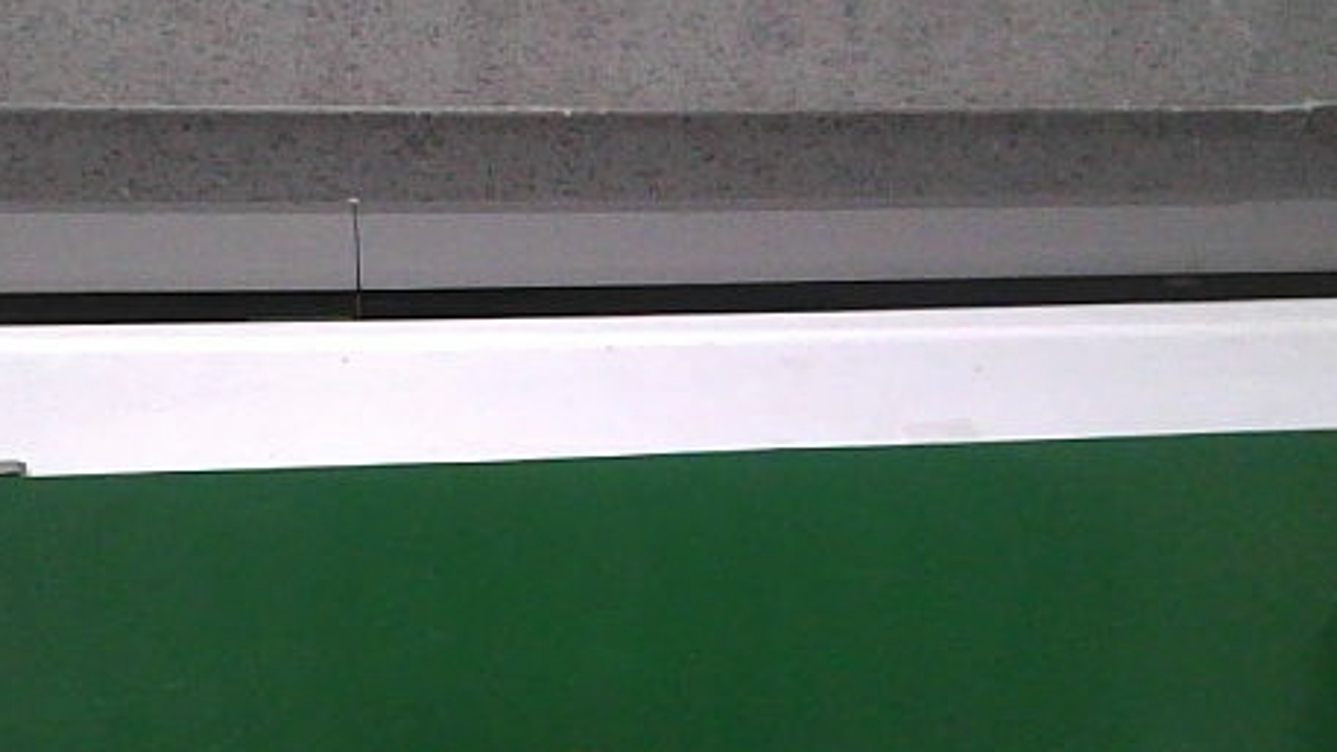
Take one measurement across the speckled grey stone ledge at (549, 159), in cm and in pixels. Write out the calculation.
Actual size ≈ 3.7 cm
Endpoints: (549, 116), (550, 207)
Size in the image = √((550 − 549)² + (207 − 116)²) = 91 px
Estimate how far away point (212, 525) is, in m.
0.41
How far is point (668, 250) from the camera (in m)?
0.59
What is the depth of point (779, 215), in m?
0.58
